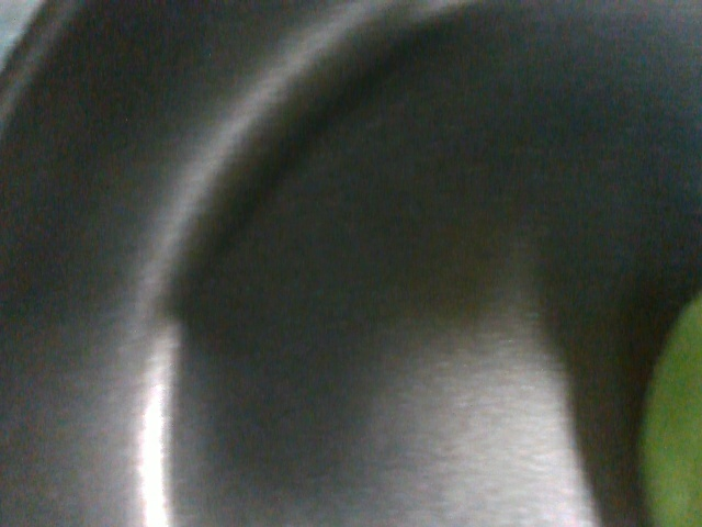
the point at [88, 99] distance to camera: 10 centimetres
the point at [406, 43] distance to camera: 12 centimetres
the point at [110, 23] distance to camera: 9 centimetres
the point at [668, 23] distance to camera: 12 centimetres
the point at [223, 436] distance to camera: 12 centimetres
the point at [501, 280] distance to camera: 12 centimetres
